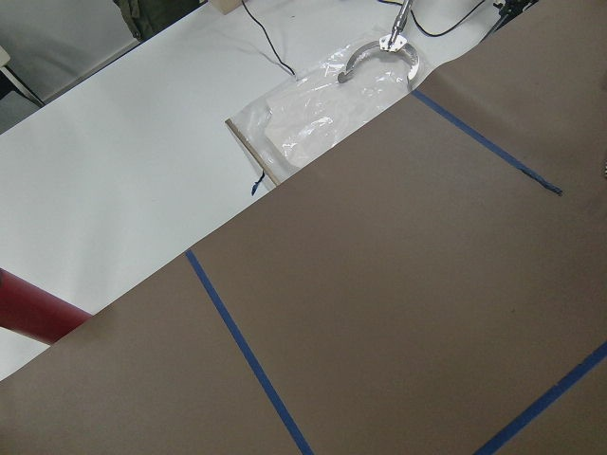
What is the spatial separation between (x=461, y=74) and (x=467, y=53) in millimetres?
44

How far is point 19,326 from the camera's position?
0.577m

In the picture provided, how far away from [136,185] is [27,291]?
0.315 metres

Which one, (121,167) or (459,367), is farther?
(121,167)

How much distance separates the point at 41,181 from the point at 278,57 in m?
0.556

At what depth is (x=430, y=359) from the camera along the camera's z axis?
0.465m

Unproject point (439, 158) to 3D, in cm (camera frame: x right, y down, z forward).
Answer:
(18.0, -9.5, 58.5)

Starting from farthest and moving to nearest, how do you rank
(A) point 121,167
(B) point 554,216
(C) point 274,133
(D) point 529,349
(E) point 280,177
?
(A) point 121,167 → (C) point 274,133 → (E) point 280,177 → (B) point 554,216 → (D) point 529,349

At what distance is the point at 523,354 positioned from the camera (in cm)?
44.5

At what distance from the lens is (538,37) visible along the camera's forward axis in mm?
647

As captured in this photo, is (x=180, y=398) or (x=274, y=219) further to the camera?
(x=274, y=219)

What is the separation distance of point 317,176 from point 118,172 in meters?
0.460

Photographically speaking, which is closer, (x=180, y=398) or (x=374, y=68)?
(x=180, y=398)

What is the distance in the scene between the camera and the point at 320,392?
475mm

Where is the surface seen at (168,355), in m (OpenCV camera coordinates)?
(-0.166, 0.154, 0.539)

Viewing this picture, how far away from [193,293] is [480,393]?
1.165 ft

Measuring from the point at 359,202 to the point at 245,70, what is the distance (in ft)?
1.647

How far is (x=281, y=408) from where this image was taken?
477mm

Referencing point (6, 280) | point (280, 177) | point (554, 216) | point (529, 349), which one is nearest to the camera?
point (529, 349)

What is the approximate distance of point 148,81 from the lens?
3.256 ft

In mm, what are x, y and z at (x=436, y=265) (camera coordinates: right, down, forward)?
(155, 42, 514)

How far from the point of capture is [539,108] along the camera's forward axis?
0.585 metres

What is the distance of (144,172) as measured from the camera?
85.2cm
